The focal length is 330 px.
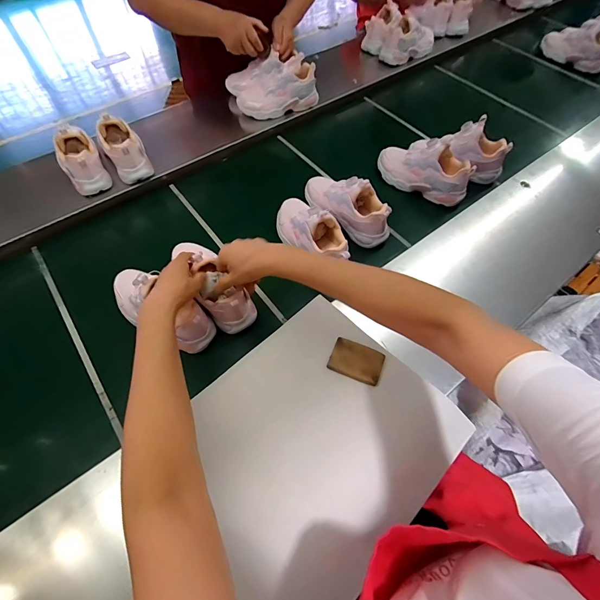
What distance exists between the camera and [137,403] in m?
0.336

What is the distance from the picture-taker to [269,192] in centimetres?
122.0

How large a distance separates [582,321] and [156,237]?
1019mm

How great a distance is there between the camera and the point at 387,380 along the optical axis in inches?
18.20

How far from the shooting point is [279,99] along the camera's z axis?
0.859m

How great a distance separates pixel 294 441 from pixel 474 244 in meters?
0.536

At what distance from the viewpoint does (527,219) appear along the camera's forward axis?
72.9cm

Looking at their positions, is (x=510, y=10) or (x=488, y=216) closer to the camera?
(x=488, y=216)

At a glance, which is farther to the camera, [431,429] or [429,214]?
[429,214]

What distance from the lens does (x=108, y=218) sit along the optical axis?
0.821 m

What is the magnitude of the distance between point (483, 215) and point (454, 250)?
9.9cm

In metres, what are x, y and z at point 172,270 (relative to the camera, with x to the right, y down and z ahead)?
(-0.187, -0.043, 0.490)

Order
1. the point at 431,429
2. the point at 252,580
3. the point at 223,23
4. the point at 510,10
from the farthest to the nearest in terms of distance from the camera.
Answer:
the point at 510,10 → the point at 223,23 → the point at 431,429 → the point at 252,580

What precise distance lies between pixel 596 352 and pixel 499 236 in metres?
0.378

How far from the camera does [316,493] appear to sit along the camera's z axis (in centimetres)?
40.7

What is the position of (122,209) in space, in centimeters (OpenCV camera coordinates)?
(-44.2, -22.5, 83.2)

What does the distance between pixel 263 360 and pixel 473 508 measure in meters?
0.369

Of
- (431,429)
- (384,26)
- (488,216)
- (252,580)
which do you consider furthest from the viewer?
(384,26)

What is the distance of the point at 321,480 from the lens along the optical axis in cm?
41.6

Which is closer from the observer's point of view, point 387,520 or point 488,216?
point 387,520

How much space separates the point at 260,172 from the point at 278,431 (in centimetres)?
98.4

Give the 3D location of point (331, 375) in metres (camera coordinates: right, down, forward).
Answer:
(0.045, 0.107, 0.472)

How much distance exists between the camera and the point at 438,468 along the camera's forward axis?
42.5 cm
